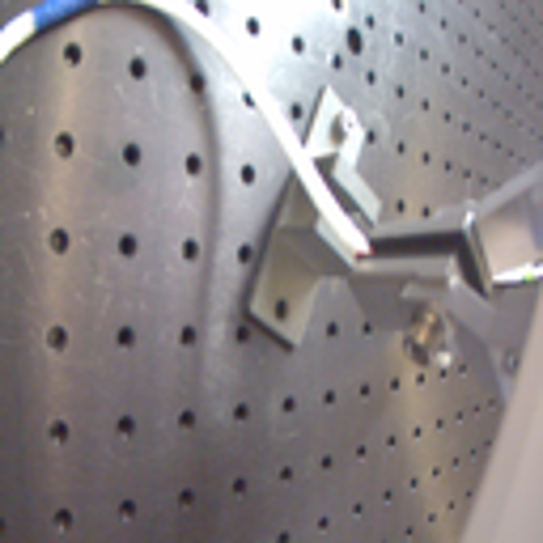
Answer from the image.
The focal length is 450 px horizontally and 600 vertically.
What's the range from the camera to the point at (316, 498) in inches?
8.2 in
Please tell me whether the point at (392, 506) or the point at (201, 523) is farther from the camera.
the point at (392, 506)
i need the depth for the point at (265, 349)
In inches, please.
7.4 in
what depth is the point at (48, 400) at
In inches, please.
5.4 in
